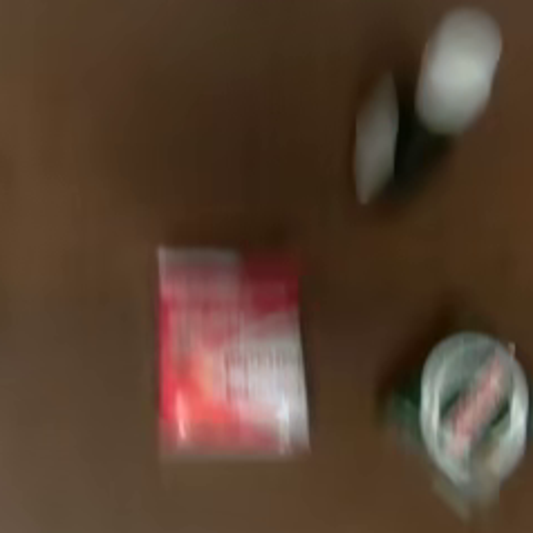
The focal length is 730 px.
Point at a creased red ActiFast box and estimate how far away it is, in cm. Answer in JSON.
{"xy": [229, 337], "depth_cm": 34.2}
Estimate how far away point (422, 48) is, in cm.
44.7
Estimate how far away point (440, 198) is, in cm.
41.7
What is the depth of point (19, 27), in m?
0.417
